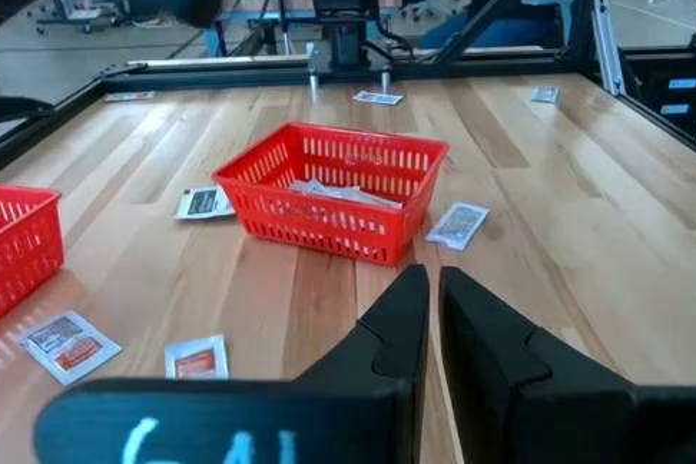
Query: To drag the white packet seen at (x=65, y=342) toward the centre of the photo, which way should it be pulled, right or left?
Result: Right
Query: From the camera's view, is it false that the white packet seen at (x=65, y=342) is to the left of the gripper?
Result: No
